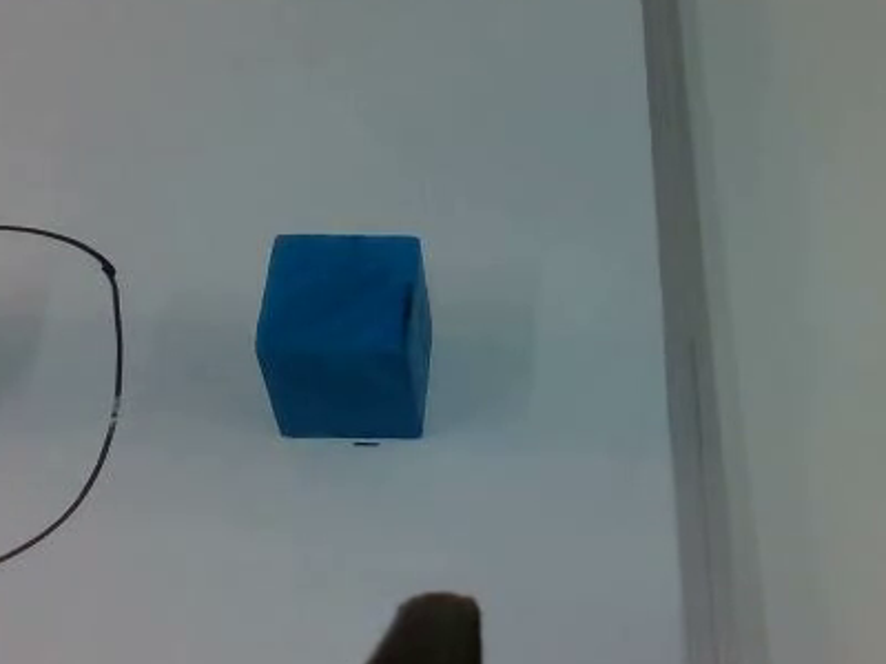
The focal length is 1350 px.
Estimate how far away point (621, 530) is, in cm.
42.3
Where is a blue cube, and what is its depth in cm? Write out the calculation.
Location: (346, 319)
Edges: (344, 235), (344, 437)
Size in the image = 437 - 235 = 202 px
Physical size ≈ 6.6 cm
Depth = focal length * physical size / size in the image = 1350 * 6.6 / 202 = 44.1 cm
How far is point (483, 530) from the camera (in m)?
0.42
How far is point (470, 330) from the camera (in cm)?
47.9
